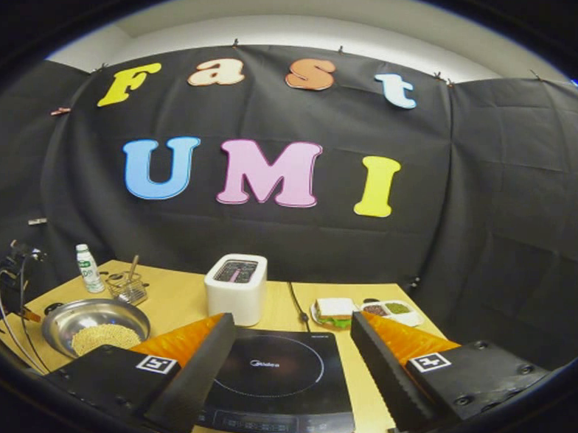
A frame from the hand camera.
1. Distance of point 420,353 from the lens in cm? Format: JSON
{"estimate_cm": 6.7}
2. Distance of point 275,160 from the lens in cm? Format: JSON
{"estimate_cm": 80.8}
3. Please report the distance between the lens and point 339,229. Answer in cm. Format: JSON
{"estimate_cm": 86.3}
4. Now determine: point 372,333 or point 363,192, which is farther from the camera? Format: JSON
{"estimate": "point 363,192"}
5. What's the range from the camera to point 170,102 in cm? Format: JSON
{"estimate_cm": 75.0}
6. I need the actual distance from point 339,229 to point 420,353, not the on-screen one. Answer in cm. Format: JSON
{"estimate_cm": 80.7}
7. If I'm looking through this camera, how far away is point 354,204 in cm? Format: JSON
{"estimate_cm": 84.3}
8. How far is point 354,204 located from point 372,333 in cm? Format: JSON
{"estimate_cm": 78.4}
